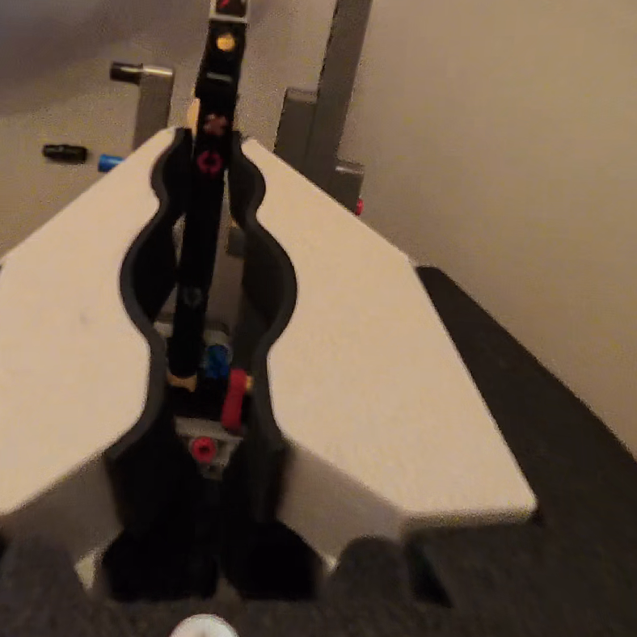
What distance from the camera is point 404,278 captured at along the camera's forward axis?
97mm

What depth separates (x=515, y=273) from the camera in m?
0.197

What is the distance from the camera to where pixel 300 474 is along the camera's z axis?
73 millimetres

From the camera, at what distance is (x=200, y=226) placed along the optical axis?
0.450 feet

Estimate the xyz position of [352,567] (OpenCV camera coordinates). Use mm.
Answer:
(2, 21, 64)

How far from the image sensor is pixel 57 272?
9.0cm

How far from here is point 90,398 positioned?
2.93 inches

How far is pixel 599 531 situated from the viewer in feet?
0.234

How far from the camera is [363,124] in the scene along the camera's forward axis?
20.7cm

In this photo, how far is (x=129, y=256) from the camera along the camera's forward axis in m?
0.093
